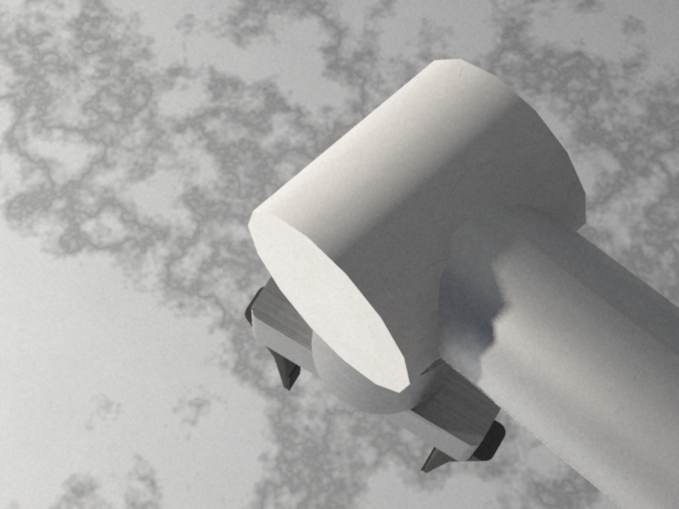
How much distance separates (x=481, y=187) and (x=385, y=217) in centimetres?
2.5

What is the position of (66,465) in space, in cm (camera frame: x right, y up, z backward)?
(-15.6, -12.1, -83.4)

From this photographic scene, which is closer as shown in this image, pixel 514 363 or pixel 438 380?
pixel 514 363

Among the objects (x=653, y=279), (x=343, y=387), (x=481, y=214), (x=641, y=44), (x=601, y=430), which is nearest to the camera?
(x=601, y=430)

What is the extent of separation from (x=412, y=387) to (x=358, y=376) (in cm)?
1.9

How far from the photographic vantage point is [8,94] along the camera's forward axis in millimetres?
937

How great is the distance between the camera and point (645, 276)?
0.884m

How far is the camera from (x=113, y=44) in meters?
0.953

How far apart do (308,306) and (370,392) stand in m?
0.085

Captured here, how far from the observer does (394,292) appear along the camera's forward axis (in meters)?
0.339

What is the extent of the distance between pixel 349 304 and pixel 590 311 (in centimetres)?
5.8

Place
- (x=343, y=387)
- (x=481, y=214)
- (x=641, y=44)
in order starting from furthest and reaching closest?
(x=641, y=44) → (x=343, y=387) → (x=481, y=214)

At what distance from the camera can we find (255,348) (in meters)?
0.864

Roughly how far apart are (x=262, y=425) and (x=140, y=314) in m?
0.102

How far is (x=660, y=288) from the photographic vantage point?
2.888ft

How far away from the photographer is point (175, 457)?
836mm

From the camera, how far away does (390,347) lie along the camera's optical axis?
13.68 inches

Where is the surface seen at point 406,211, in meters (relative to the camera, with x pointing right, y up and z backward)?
(0.016, 0.010, -0.342)

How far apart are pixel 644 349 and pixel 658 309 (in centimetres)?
1.3

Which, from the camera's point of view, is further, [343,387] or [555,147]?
[343,387]

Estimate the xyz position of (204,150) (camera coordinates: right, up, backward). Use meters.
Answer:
(-0.085, 0.065, -0.920)

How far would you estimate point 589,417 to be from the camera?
1.067 feet

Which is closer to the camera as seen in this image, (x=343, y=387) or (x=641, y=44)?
(x=343, y=387)
